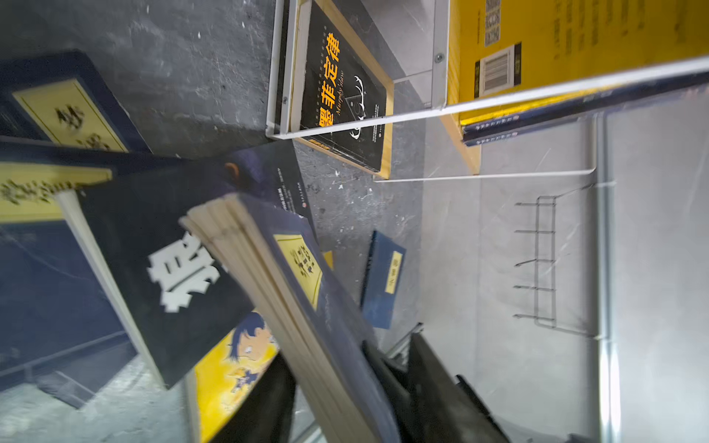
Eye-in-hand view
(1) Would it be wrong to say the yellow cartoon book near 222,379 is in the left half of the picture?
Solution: no
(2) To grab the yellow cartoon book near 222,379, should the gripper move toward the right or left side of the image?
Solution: left
